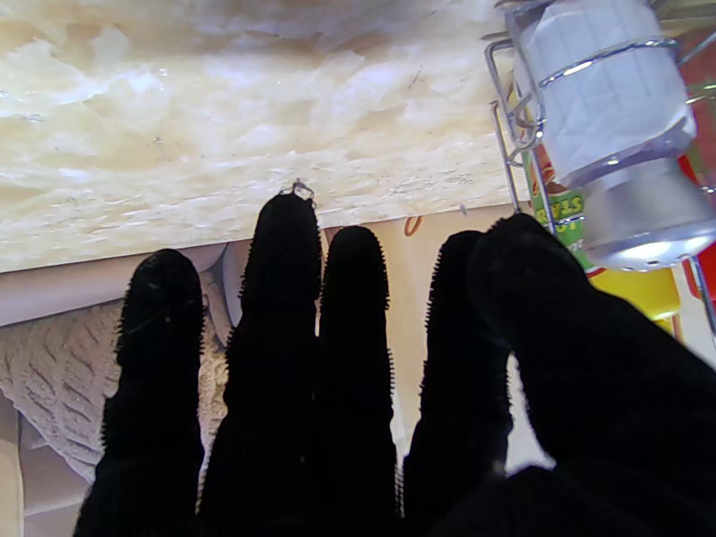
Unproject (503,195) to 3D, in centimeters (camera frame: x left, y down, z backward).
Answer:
(-15.3, -7.7, -42.9)

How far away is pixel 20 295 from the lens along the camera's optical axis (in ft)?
1.150

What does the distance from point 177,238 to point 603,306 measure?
34.8cm

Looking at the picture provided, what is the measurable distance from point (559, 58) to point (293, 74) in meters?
0.095

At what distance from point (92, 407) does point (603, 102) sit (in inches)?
15.32

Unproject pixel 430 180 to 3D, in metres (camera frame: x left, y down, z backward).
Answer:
(-0.059, -0.071, -0.332)

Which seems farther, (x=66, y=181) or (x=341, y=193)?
(x=341, y=193)

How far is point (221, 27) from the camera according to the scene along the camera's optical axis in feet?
0.416

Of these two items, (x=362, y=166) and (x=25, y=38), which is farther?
(x=362, y=166)

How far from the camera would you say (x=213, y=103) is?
16.6 centimetres

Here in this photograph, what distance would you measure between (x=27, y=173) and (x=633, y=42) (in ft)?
0.831

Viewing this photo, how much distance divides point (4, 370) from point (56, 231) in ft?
0.463

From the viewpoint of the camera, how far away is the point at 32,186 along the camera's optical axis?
20.5 cm

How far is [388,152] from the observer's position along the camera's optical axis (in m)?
0.256

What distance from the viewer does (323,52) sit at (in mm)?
149

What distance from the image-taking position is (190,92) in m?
0.156

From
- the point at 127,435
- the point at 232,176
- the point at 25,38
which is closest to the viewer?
the point at 127,435

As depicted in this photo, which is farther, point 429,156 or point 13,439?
point 13,439

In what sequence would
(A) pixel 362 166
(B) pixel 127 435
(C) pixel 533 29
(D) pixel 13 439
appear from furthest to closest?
(D) pixel 13 439, (A) pixel 362 166, (C) pixel 533 29, (B) pixel 127 435

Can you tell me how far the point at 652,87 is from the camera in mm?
121

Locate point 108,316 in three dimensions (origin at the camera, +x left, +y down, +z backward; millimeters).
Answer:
(220, 42, -358)

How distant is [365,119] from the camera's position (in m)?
0.206

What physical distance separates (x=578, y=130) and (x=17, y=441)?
0.421 metres
